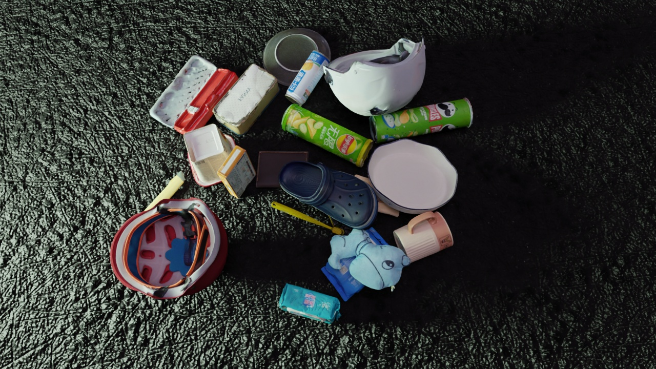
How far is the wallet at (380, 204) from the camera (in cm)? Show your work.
Opposite edges: (356, 174), (395, 216)
Actual size ≈ 13.1 cm
Size in the image = √((395 − 356)² + (216 − 174)²) = 57 px
Focal length ≈ 470 px
Depth = focal length × actual size ÷ size in the image = 470 × 13.1 ÷ 57 = 108.0 cm
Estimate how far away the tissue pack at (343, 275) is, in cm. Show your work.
Opposite edges: (333, 286), (386, 241)
Actual size ≈ 15.2 cm
Size in the image = √((386 − 333)² + (286 − 241)²) = 70 px
Depth = focal length × actual size ÷ size in the image = 470 × 15.2 ÷ 70 = 102.1 cm
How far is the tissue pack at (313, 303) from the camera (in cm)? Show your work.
Opposite edges: (280, 296), (340, 314)
Actual size ≈ 13.1 cm
Size in the image = √((340 − 280)² + (314 − 296)²) = 63 px
Depth = focal length × actual size ÷ size in the image = 470 × 13.1 ÷ 63 = 97.7 cm
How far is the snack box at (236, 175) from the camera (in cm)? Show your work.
Opposite edges: (248, 156), (226, 188)
Actual size ≈ 8.7 cm
Size in the image = √((248 − 226)² + (188 − 156)²) = 39 px
Depth = focal length × actual size ÷ size in the image = 470 × 8.7 ÷ 39 = 104.8 cm
